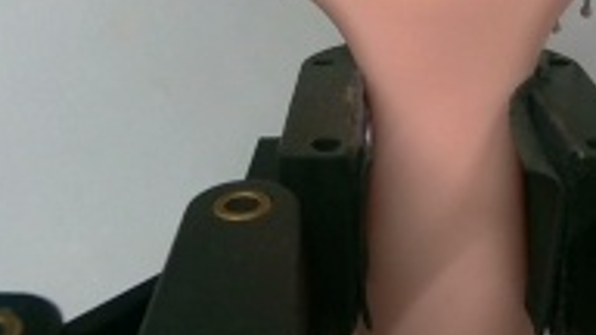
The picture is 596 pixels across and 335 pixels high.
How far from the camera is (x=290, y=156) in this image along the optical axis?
81mm

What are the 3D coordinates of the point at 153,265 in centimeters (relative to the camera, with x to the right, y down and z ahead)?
(-3.4, 2.3, 17.1)

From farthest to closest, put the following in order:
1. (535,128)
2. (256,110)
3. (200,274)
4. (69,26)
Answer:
(69,26), (256,110), (535,128), (200,274)

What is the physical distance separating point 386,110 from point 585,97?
2.8cm

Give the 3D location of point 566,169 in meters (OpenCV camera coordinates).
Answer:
(0.031, 0.000, 0.075)

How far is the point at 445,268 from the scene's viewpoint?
0.090 meters

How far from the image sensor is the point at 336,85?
9.8 centimetres

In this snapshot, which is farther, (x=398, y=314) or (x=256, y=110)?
(x=256, y=110)

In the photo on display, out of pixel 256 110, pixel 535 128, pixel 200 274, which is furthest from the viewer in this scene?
pixel 256 110

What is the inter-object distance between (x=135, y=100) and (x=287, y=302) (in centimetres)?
13.9

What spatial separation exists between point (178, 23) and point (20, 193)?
0.063 m

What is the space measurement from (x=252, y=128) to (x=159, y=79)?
0.034m

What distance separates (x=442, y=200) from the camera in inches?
3.61

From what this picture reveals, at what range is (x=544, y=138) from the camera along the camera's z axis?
0.279ft

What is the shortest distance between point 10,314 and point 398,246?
0.156 feet

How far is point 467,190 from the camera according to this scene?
3.60 inches

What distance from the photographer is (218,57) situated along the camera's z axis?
19.0 centimetres

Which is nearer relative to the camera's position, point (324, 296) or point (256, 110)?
point (324, 296)

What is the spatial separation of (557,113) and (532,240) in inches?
0.67

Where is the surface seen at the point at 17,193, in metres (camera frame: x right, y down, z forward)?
(-0.074, 0.007, 0.192)

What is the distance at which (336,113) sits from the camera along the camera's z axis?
0.295ft

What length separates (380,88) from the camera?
0.097 m

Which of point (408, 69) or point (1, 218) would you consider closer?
point (408, 69)
